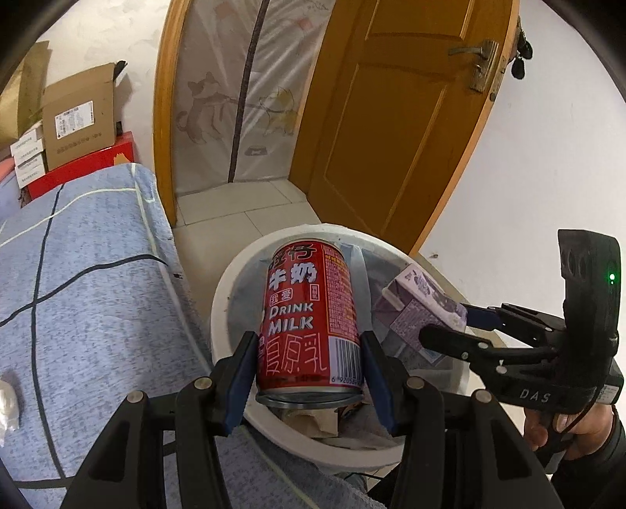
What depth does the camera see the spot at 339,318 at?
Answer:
10.6 centimeters
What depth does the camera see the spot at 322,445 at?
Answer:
11.8 centimeters
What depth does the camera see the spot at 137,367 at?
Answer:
12.1 centimeters
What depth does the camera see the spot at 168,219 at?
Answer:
92.4 centimeters
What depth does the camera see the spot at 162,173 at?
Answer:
76.3 centimeters
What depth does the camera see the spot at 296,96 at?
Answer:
109.8 centimeters
